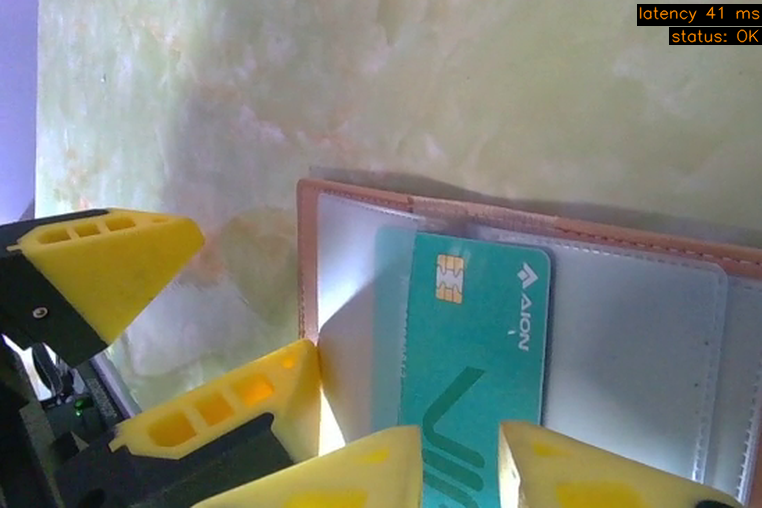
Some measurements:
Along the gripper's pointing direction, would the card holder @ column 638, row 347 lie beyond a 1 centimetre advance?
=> Yes
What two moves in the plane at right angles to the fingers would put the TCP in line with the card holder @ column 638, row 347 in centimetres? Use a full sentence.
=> Getting the TCP in line with the card holder @ column 638, row 347 takes 3.7 centimetres right and 0.6 centimetres up.
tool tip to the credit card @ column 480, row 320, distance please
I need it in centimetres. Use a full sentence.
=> From the fingertips, the distance to the credit card @ column 480, row 320 comes to 4.3 centimetres.
